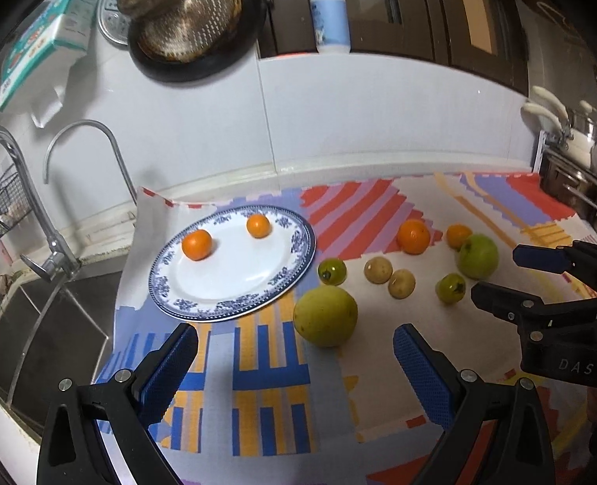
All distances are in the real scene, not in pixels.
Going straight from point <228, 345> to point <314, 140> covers 34 cm.
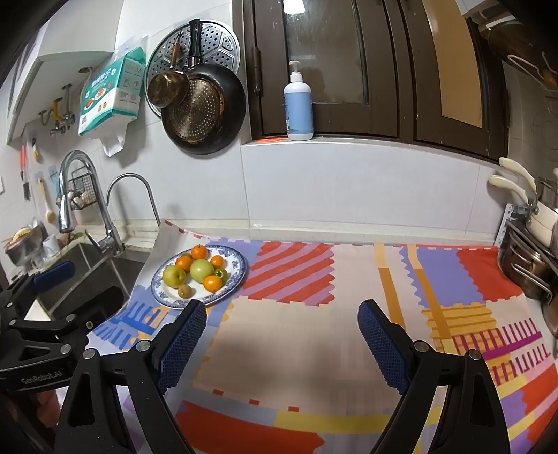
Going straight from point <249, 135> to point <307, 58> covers 25 cm.
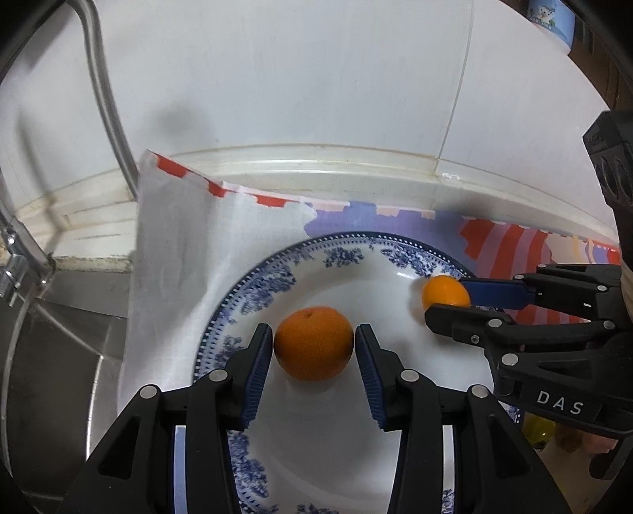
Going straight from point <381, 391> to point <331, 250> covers 12 cm.
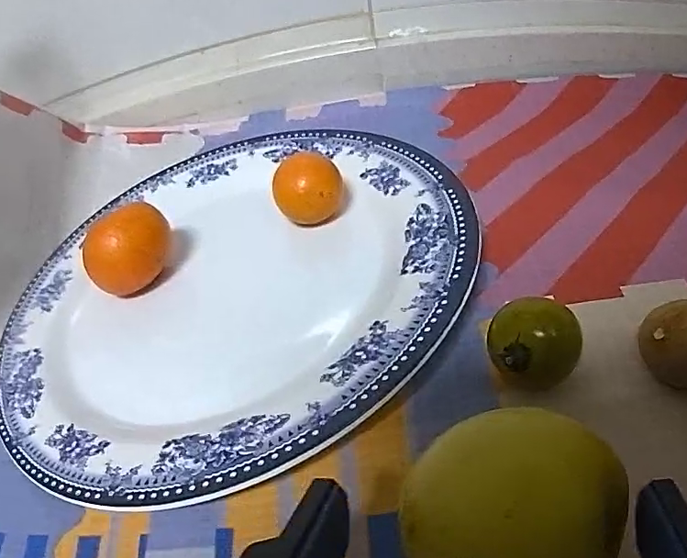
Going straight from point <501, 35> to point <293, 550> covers 31 cm.
